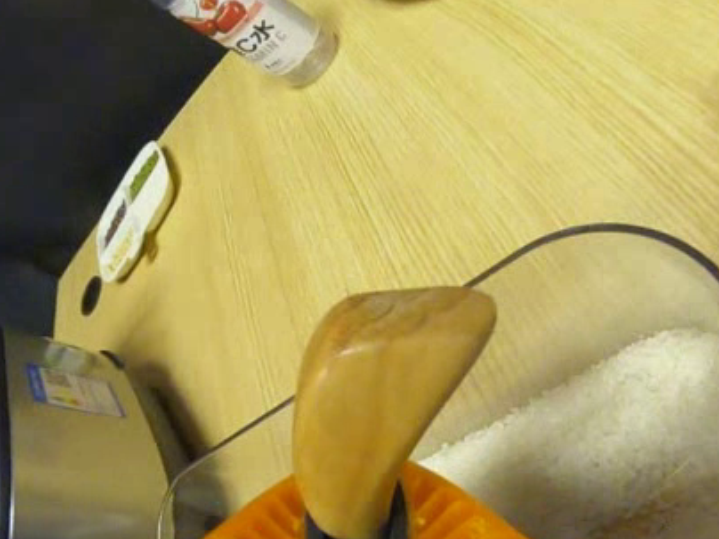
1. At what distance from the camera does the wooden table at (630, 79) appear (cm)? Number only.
23.6
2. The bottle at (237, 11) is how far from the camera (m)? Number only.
0.368
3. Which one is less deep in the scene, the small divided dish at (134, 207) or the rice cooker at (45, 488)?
rice cooker
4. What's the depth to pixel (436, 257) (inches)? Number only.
11.3
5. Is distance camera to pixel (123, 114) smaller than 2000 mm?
yes
